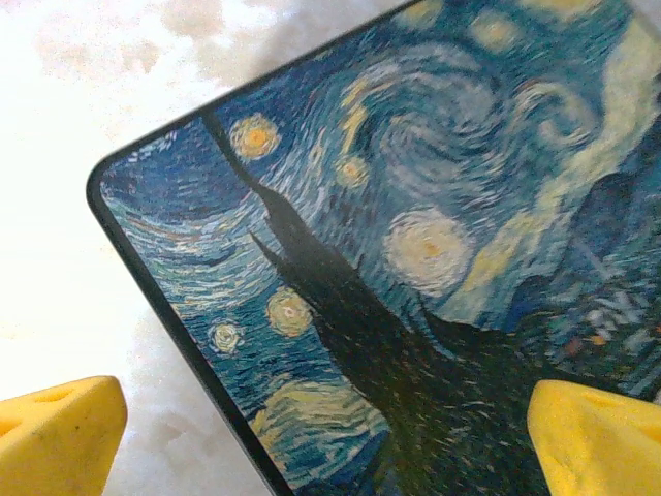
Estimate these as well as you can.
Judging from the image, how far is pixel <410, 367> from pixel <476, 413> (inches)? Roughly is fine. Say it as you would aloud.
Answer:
one inch
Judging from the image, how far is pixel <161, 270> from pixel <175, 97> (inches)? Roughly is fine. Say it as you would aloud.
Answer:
six inches
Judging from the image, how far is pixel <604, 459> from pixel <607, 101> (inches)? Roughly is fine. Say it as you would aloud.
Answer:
six inches
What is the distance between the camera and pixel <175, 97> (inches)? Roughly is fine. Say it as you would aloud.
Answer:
nine inches
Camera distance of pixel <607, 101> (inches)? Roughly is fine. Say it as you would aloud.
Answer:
seven inches
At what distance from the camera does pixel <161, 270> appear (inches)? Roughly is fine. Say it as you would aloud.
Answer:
five inches
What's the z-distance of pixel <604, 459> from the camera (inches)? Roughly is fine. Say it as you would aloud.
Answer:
three inches
